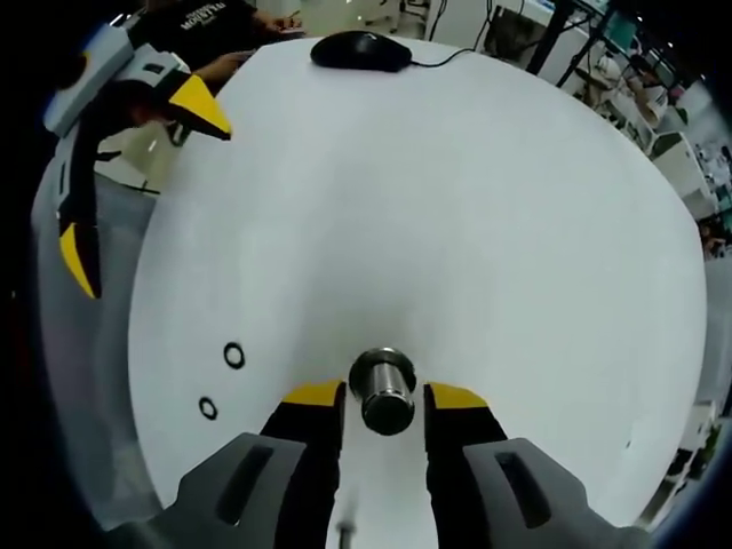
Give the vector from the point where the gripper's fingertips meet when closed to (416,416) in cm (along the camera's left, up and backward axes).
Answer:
(-2.2, -2.6, -1.1)

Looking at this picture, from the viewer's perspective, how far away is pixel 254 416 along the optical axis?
5.30 inches

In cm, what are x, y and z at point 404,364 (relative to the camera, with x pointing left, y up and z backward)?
(-1.6, -4.7, -12.9)

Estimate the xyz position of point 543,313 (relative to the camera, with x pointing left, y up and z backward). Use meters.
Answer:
(-0.123, -0.025, -0.146)

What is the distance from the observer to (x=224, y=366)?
14.0 cm

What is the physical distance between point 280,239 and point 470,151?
161mm

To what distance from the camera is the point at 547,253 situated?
0.503ft

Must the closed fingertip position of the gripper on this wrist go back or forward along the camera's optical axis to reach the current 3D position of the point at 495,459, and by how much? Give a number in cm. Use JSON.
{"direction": "back", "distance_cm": 8.0}

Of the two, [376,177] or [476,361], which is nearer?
[476,361]

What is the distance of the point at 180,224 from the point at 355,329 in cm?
17.8

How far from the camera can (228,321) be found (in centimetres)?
14.5

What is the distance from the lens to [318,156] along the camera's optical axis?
165 mm

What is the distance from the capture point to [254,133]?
0.172m

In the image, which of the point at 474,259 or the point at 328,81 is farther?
the point at 328,81

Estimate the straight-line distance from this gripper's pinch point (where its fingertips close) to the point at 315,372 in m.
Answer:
0.045

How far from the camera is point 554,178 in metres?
0.165

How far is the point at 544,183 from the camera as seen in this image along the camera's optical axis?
0.537ft

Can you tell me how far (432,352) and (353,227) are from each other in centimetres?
9.5

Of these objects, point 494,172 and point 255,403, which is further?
point 494,172

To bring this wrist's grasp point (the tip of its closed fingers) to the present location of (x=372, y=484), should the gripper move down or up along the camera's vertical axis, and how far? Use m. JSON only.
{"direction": "down", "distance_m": 0.084}

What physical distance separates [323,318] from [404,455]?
0.356ft

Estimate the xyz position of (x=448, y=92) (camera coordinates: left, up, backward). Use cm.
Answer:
(-7.3, 18.6, -18.0)

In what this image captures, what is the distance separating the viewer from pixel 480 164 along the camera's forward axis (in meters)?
0.165

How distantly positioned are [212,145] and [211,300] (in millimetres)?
153

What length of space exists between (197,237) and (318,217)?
0.347ft
